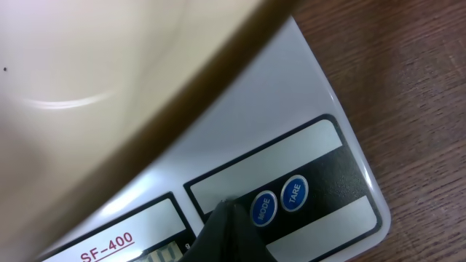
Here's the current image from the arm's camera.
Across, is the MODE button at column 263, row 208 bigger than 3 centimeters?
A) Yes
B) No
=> B
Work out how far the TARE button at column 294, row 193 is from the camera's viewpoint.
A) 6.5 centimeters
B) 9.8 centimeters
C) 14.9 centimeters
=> B
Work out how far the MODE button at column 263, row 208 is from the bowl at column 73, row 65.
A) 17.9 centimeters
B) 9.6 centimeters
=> B
